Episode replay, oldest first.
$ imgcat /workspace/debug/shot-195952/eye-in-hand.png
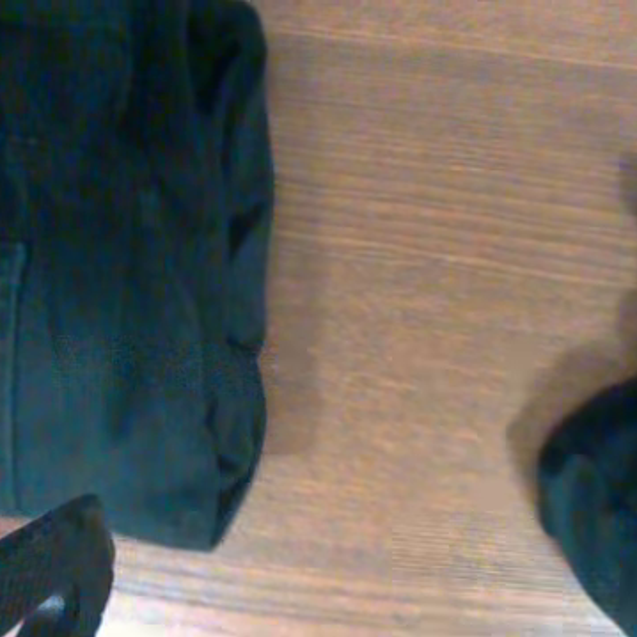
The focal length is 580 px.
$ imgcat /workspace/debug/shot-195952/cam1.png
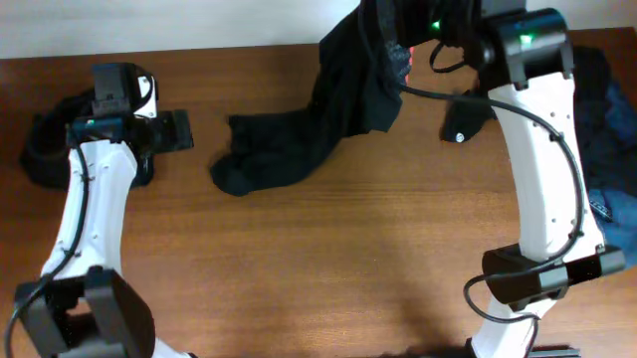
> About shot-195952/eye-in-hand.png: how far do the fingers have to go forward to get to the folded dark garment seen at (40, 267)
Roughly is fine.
about 10 centimeters
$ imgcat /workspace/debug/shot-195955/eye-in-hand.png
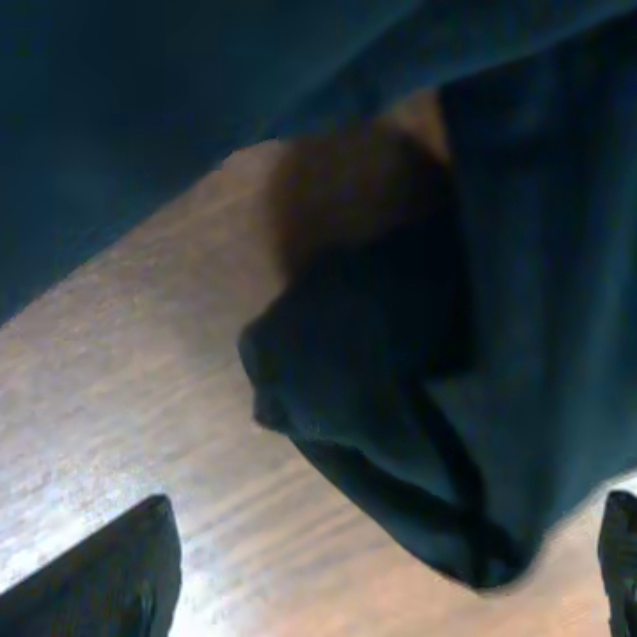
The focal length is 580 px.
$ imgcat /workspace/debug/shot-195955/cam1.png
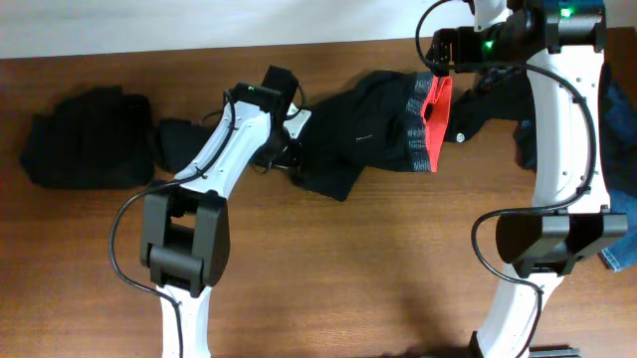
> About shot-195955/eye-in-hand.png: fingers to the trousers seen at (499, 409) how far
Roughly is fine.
about 3 centimeters
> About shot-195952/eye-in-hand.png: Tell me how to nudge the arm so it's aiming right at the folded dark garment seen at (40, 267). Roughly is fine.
11 centimeters to the left, 1 centimeter up
